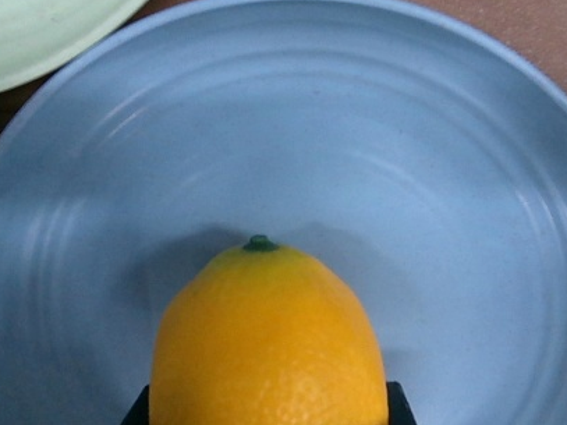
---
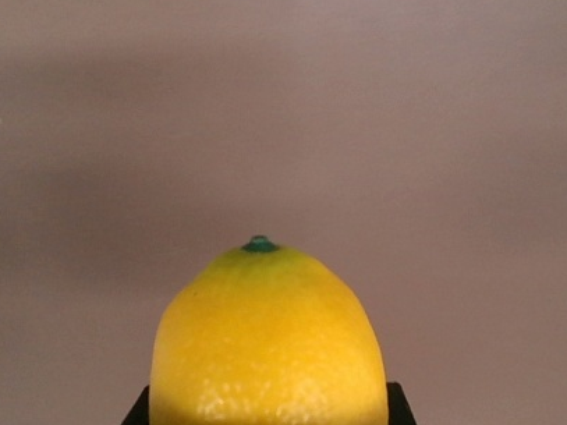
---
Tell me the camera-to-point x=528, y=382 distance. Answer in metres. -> 0.434
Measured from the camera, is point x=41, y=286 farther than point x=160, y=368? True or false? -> True
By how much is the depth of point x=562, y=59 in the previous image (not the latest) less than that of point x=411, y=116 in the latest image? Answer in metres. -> 0.204
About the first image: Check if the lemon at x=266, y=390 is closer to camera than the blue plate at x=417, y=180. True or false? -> True
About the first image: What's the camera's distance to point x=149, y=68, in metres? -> 0.141
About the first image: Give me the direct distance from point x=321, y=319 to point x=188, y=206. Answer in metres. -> 0.055
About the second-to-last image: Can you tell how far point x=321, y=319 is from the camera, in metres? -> 0.127
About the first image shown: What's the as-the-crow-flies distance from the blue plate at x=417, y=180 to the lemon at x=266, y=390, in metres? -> 0.072
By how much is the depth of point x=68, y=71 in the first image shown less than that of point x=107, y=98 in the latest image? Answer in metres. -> 0.206
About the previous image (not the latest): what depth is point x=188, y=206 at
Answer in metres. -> 0.158
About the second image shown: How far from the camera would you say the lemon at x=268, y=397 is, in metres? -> 0.115
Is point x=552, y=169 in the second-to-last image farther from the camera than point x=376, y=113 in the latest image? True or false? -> False
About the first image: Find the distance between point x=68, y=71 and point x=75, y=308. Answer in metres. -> 0.074
